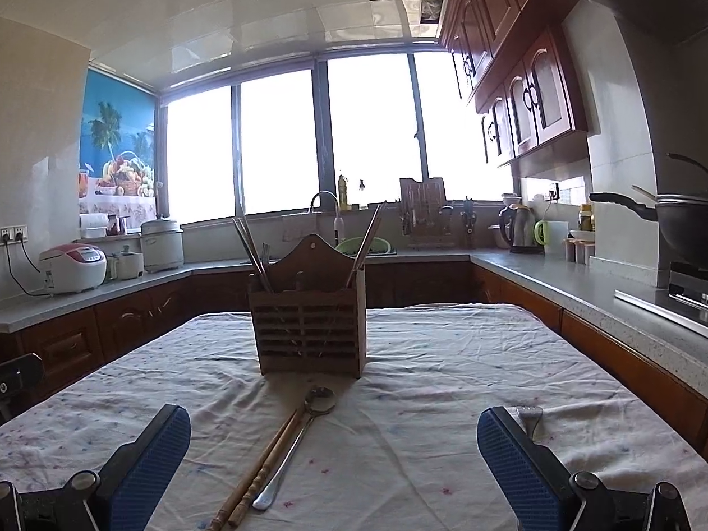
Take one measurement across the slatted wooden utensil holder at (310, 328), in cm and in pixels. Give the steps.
Actual size ≈ 19.3 cm
Edges: (307, 236), (307, 372)
Apparent size = 372 - 236 = 136 px
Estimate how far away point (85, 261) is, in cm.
118.9
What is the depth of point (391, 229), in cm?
203.5
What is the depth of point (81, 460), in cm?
25.2
